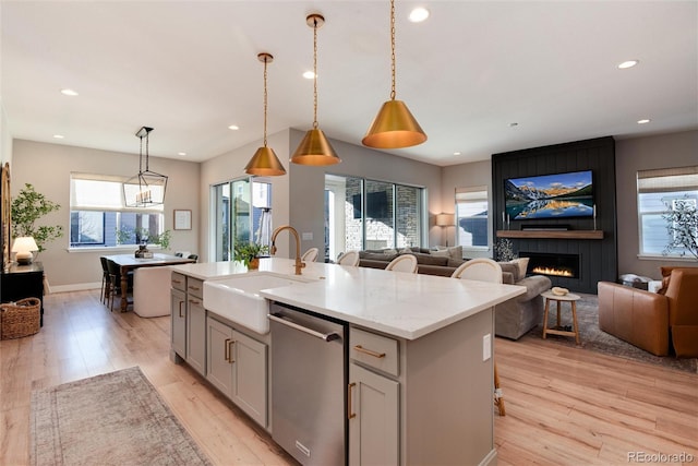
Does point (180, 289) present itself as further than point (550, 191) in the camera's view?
No

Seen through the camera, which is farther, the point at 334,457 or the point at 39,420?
the point at 39,420

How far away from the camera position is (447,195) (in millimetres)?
9047

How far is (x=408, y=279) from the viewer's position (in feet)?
7.52

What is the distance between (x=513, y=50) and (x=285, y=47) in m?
2.11

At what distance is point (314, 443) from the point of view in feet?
5.22

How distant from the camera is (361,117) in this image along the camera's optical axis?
4887 mm

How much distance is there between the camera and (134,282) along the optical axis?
15.7 feet

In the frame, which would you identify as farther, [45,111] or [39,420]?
[45,111]

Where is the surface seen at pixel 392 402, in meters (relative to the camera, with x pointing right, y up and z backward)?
(0.16, -0.64, -1.25)

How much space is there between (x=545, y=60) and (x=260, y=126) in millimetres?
3956

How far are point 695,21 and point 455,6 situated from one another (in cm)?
205

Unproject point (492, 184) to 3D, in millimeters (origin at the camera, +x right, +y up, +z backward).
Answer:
(3391, 1135, -7859)

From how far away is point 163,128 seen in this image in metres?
5.46

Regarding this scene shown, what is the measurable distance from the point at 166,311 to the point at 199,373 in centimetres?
249

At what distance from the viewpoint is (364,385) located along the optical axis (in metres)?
1.35

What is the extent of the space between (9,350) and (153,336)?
1289 mm

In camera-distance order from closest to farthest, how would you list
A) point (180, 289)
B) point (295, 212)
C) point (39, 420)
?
point (39, 420)
point (180, 289)
point (295, 212)

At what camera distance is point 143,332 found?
4.03 meters

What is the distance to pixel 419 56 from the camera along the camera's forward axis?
318cm

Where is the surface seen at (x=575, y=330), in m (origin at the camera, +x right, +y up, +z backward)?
(2.41, -1.03, -3.54)

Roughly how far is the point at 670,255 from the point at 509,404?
5890 millimetres

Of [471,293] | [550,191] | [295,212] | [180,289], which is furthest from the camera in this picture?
[550,191]
